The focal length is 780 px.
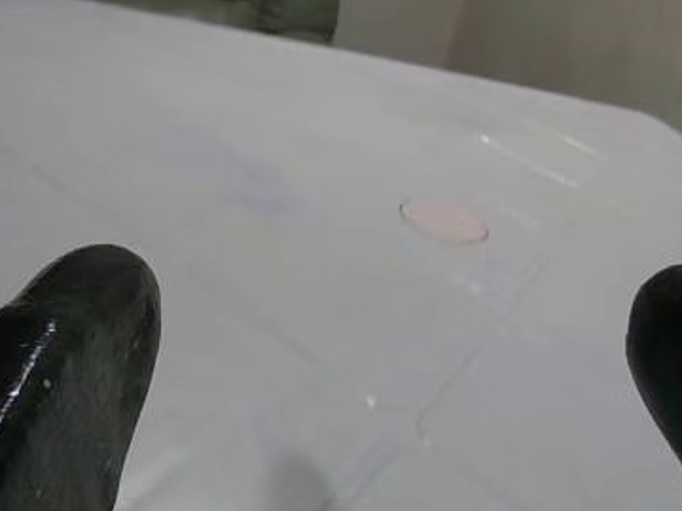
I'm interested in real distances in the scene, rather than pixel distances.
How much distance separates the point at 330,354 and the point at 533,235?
0.670ft

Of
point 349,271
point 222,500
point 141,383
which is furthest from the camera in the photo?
point 349,271

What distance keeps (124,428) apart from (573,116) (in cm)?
74.1

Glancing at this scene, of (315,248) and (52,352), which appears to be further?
(315,248)

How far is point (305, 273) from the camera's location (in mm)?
333

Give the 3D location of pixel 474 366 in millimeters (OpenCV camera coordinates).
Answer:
(52, 42, 299)

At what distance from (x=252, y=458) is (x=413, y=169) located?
1.011ft

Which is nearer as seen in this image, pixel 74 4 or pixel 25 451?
pixel 25 451

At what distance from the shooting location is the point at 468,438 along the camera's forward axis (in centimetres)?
25.7

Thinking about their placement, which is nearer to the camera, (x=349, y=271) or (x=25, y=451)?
(x=25, y=451)

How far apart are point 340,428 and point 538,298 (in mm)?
161

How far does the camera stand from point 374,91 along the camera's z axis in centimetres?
66.6

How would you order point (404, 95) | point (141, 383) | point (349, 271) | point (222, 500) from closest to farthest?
point (141, 383) < point (222, 500) < point (349, 271) < point (404, 95)

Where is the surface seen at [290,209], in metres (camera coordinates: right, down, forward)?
(-0.025, -0.024, 0.390)

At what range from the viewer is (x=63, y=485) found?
72 mm

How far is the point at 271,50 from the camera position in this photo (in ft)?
2.35

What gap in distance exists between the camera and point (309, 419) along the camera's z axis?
246 millimetres

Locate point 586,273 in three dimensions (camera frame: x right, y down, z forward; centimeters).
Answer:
(13.3, 0.9, 41.3)

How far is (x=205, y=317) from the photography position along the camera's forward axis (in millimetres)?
283

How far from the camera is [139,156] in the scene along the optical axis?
40.7cm

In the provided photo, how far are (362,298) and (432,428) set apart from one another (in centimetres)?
8.2

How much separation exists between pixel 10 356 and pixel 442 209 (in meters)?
0.39

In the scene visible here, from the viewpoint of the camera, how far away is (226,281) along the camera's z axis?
1.021ft
